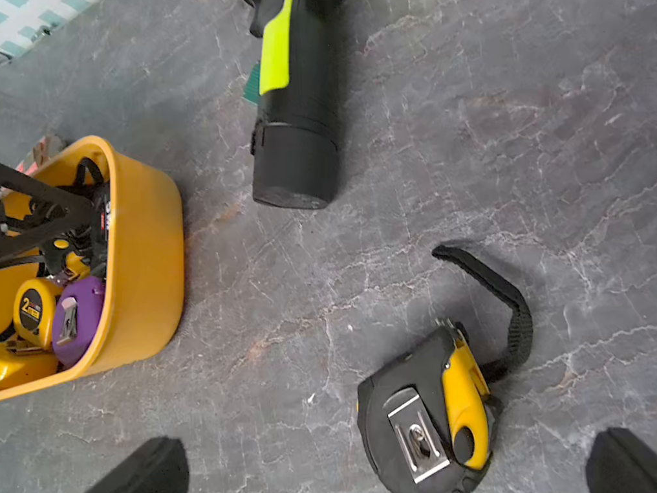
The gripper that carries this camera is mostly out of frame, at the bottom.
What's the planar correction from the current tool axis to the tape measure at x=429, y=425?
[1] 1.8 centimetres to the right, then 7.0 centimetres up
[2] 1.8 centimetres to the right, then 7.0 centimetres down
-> [2] 1.8 centimetres to the right, then 7.0 centimetres down
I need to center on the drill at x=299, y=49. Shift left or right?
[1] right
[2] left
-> [2] left
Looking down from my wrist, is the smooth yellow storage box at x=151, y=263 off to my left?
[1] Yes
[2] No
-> [1] Yes
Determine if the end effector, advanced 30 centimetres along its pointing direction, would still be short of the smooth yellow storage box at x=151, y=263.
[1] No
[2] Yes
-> [1] No
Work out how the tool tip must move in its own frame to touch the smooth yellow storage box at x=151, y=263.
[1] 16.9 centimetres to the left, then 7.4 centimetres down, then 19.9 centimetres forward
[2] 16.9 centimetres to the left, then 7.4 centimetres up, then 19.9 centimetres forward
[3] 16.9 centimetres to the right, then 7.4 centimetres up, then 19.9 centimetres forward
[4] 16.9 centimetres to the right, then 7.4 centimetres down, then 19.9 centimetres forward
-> [1] 16.9 centimetres to the left, then 7.4 centimetres down, then 19.9 centimetres forward
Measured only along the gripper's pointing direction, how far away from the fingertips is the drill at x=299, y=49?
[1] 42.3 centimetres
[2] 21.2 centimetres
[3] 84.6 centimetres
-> [2] 21.2 centimetres
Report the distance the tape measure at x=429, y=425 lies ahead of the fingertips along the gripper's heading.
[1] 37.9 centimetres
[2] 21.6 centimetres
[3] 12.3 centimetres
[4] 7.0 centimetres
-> [4] 7.0 centimetres
